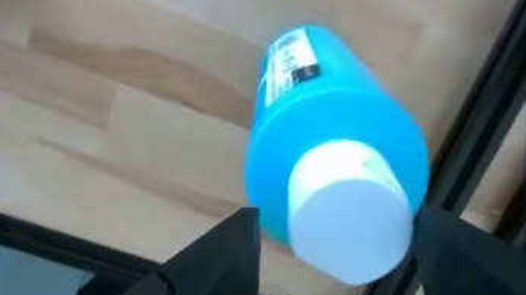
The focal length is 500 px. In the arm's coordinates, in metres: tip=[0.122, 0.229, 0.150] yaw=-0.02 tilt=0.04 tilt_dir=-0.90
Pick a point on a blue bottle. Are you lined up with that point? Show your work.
Blue bottle: pixel (337, 155)
Going straight down, the gripper lands at: (350, 231)
Gap right in the picture ≈ -0.002 m
Gap up in the picture ≈ 0.014 m
Picture right, in the arm's axes = (cos(yaw), sin(yaw)) = (cos(-0.02), sin(-0.02)) = (1.000, -0.020)
Picture up, in the arm's axes = (-sin(yaw), cos(yaw)) = (0.020, 1.000)
Move = gap right * picture right + gap up * picture up = -0.002 * (1.000, -0.020) + 0.014 * (0.020, 1.000) = (-0.002, 0.014) m
New position = tip + move = (0.122, 0.229) + (-0.002, 0.014) = (0.120, 0.243) m
Length of the move = sqrt((-0.002)^2 + 0.014^2) = 0.014 m
Lined up (within 0.02 m)? 0.014 < 0.02, so yes
